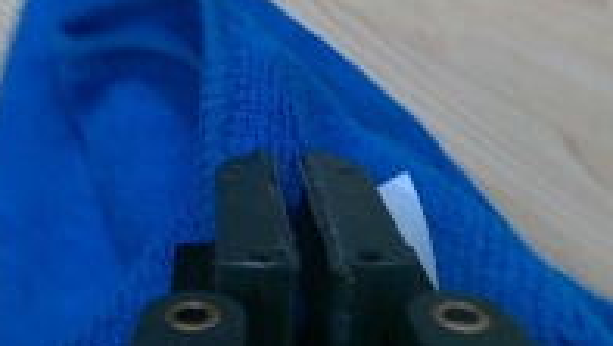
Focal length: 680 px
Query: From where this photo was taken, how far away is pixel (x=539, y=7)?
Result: 202mm.
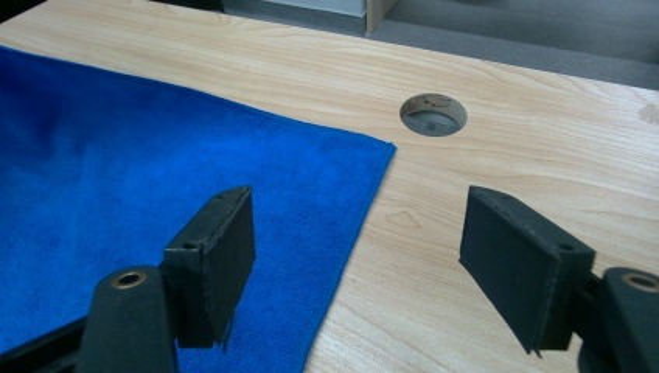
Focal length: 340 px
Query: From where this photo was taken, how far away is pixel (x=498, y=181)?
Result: 215mm.
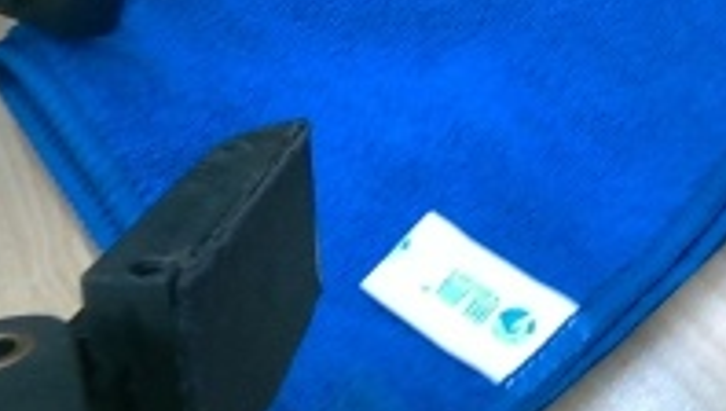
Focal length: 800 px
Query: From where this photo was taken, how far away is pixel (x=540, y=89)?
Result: 170mm.
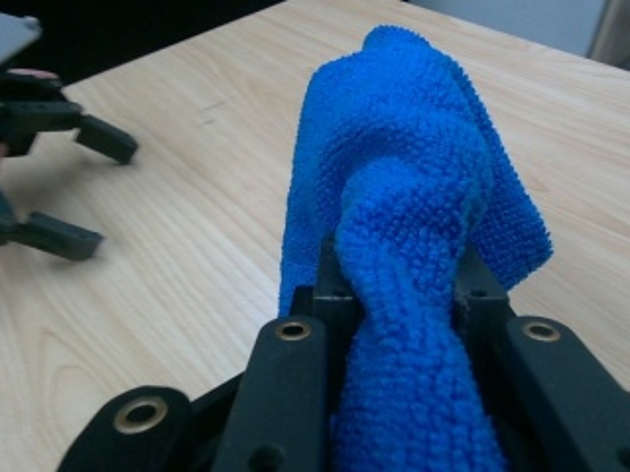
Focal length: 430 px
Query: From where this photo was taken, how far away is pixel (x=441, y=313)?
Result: 74mm.
